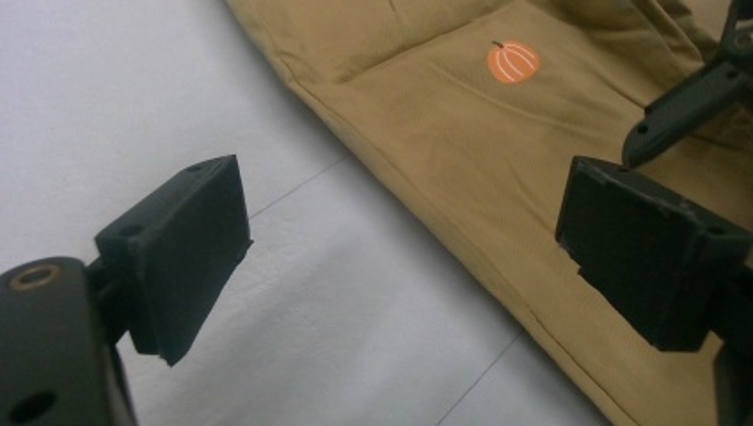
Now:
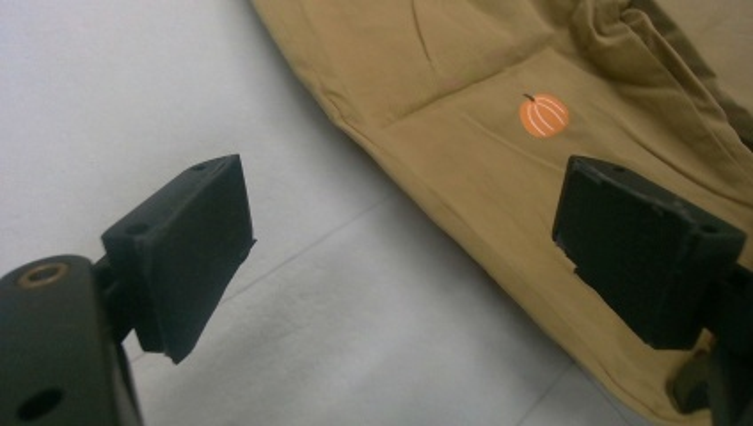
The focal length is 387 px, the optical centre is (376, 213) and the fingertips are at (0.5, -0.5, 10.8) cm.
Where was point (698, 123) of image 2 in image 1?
[672, 64]
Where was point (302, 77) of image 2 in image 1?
[255, 39]
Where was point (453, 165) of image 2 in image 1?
[419, 114]
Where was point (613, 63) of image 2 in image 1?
[585, 7]
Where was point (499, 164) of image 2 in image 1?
[467, 110]
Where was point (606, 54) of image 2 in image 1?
[579, 1]
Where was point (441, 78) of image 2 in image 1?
[407, 29]
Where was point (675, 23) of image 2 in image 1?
out of view
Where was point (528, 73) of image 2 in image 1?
[498, 23]
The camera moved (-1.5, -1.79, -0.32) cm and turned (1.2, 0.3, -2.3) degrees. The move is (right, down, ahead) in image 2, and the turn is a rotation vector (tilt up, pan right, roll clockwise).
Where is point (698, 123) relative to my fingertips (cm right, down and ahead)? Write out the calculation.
Match in image 1: (672, 64)
Lens distortion: small
Without the rotation = (672, 64) rotated by (-1.2, -0.3, 2.3) degrees = (672, 86)
Disparity in y = 86 − 123 = -37 px
Pixels from centre = 86 − 213 = -127 px
Depth = (focal length × move down − pixels from centre × move ahead) / disparity = (387 × (-1.79) − (-127) × (-0.32)) / (-37) = (-692.73 − 40.64) / (-37) = -733.37 / (-37) = 19.8 cm
Right of the camera ≈ 16.7 cm
Down from the camera ≈ -4.7 cm
Offset = (right, down, depth) − fingertips = (16.7, -4.7, 19.8) − (0.5, -0.5, 10.8) = (16.2, -4.2, 9.0) cm
Would the fingertips close on that exact spot? no
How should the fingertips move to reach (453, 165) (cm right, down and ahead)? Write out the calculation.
Match in image 1: (419, 114)
Lens distortion: small
Without the rotation = (419, 114) rotated by (-1.2, -0.3, 2.3) degrees = (420, 124)
Disparity in y = 124 − 165 = -41 px
Pixels from centre = 124 − 213 = -89 px
Depth = (focal length × move down − pixels from centre × move ahead) / disparity = (387 × (-1.79) − (-89) × (-0.32)) / (-41) = (-692.73 − 28.48) / (-41) = -721.21 / (-41) = 17.6 cm
Right of the camera = (x − centre x) × depth / focal length = (453 − 376) × 17.6 / 387 = 3.5 cm
Down from the camera = (y − centre y) × depth / focal length = (165 − 213) × 17.6 / 387 = -2.2 cm
Offset = (right, down, depth) − fingertips = (3.5, -2.2, 17.6) − (0.5, -0.5, 10.8) = (3.0, -1.7, 6.8) cm
Would the fingertips close on that exact spot? no
